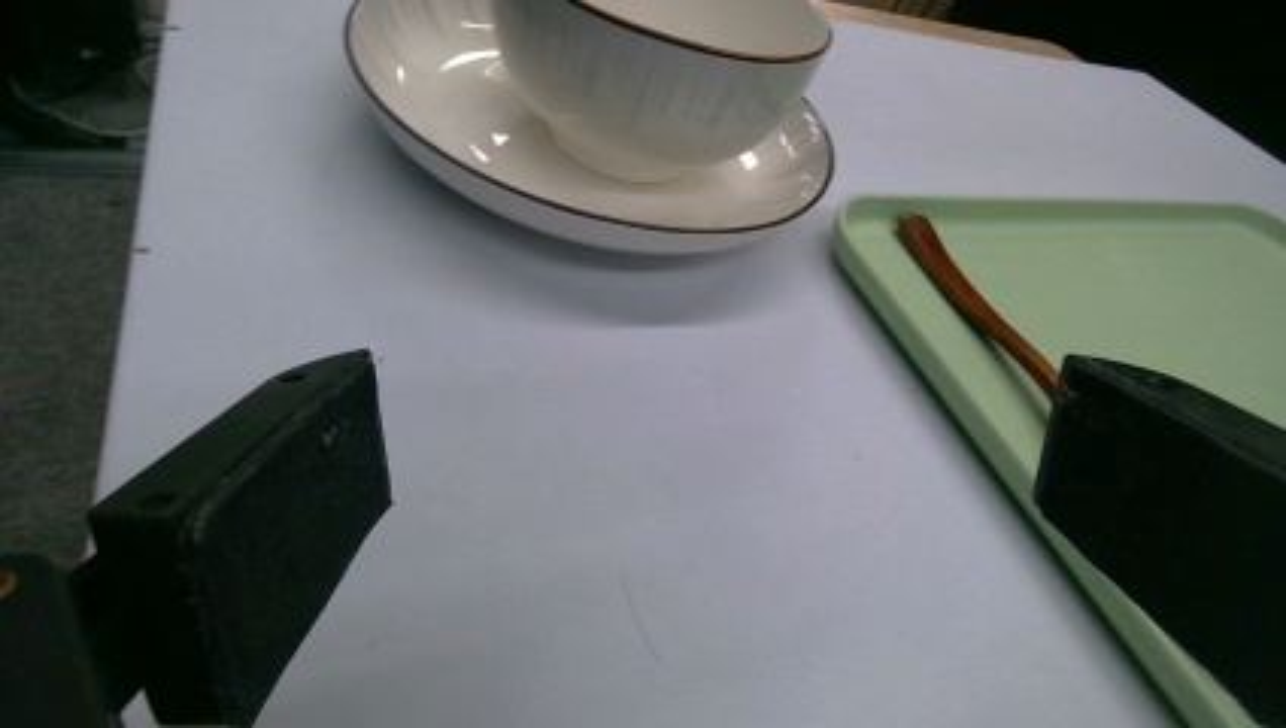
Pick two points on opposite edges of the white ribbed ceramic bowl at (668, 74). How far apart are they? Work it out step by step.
Physical size ≈ 9.0 cm
Edge pixels: (523, 91), (802, 91)
Apparent size = 802 - 523 = 279 px
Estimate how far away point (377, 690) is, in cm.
13.2
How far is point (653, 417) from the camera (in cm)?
19.5
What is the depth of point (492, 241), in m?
0.225
